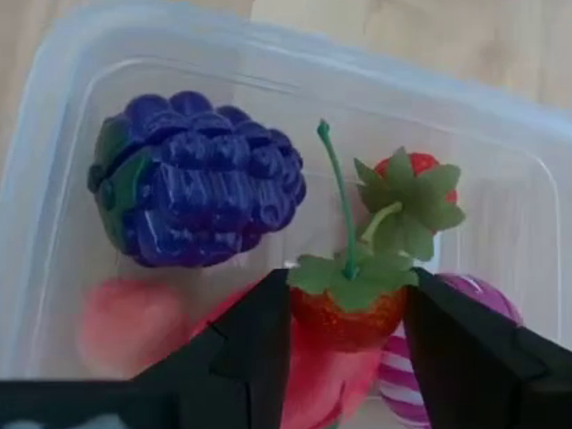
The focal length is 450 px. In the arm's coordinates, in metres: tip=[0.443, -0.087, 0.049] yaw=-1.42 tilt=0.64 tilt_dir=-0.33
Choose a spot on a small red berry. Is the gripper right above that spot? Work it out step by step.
Small red berry: pixel (340, 316)
Going straight down, the gripper lands at: (345, 287)
Error right in the picture ≈ -0.007 m
Error up in the picture ≈ -0.006 m
Picture right, in the arm's axes = (cos(yaw), sin(yaw)) = (cos(-1.42), sin(-1.42)) = (0.150, -0.989)
Picture up, in the arm's axes = (-sin(yaw), cos(yaw)) = (0.989, 0.150)
Move = error right × picture right + error up × picture up = -0.007 × (0.150, -0.989) + (-0.006) × (0.989, 0.150) = (-0.007, 0.006) m
New position = tip + move = (0.443, -0.087) + (-0.007, 0.006) = (0.436, -0.081) m
Distance to move = √((-0.007)² + 0.006²) = 0.009 m
Lined up (within 0.02 m)? 0.009 < 0.02, so yes
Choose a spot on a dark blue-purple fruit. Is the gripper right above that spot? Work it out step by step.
Dark blue-purple fruit: pixel (196, 177)
Going straight down, the gripper lands at: (345, 287)
Error right in the picture ≈ -0.036 m
Error up in the picture ≈ 0.026 m
Picture right, in the arm's axes = (cos(yaw), sin(yaw)) = (cos(-1.42), sin(-1.42)) = (0.150, -0.989)
Picture up, in the arm's axes = (-sin(yaw), cos(yaw)) = (0.989, 0.150)
Move = error right × picture right + error up × picture up = -0.036 × (0.150, -0.989) + 0.026 × (0.989, 0.150) = (0.020, 0.040) m
New position = tip + move = (0.443, -0.087) + (0.020, 0.040) = (0.463, -0.047) m
Distance to move = √(0.020² + 0.040²) = 0.045 m
Lined up (within 0.02 m)? 0.045 ≥ 0.02, so no
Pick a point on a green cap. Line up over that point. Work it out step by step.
Green cap: pixel (414, 188)
Going straight down, the gripper lands at: (345, 287)
Error right in the picture ≈ 0.035 m
Error up in the picture ≈ 0.033 m
Picture right, in the arm's axes = (cos(yaw), sin(yaw)) = (cos(-1.42), sin(-1.42)) = (0.150, -0.989)
Picture up, in the arm's axes = (-sin(yaw), cos(yaw)) = (0.989, 0.150)
Move = error right × picture right + error up × picture up = 0.035 × (0.150, -0.989) + 0.033 × (0.989, 0.150) = (0.038, -0.030) m
New position = tip + move = (0.443, -0.087) + (0.038, -0.030) = (0.481, -0.117) m
Distance to move = √(0.038² + (-0.030)²) = 0.048 m
Lined up before the move (within 0.02 m)? 0.048 ≥ 0.02, so no
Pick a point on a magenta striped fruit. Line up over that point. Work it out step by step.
Magenta striped fruit: pixel (402, 383)
Going straight down, the gripper lands at: (345, 287)
Error right in the picture ≈ 0.028 m
Error up in the picture ≈ -0.028 m
Picture right, in the arm's axes = (cos(yaw), sin(yaw)) = (cos(-1.42), sin(-1.42)) = (0.150, -0.989)
Picture up, in the arm's axes = (-sin(yaw), cos(yaw)) = (0.989, 0.150)
Move = error right × picture right + error up × picture up = 0.028 × (0.150, -0.989) + (-0.028) × (0.989, 0.150) = (-0.023, -0.032) m
New position = tip + move = (0.443, -0.087) + (-0.023, -0.032) = (0.420, -0.119) m
Distance to move = √((-0.023)² + (-0.032)²) = 0.039 m
Lined up before the move (within 0.02 m)? 0.039 ≥ 0.02, so no
